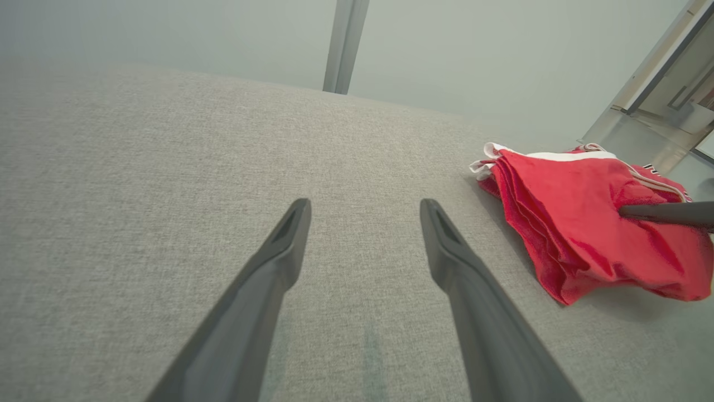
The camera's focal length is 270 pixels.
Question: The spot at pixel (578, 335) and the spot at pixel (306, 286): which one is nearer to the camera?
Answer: The spot at pixel (306, 286).

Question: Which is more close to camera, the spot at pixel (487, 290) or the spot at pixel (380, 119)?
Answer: The spot at pixel (487, 290).

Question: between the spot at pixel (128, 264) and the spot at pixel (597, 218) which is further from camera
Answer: The spot at pixel (597, 218).

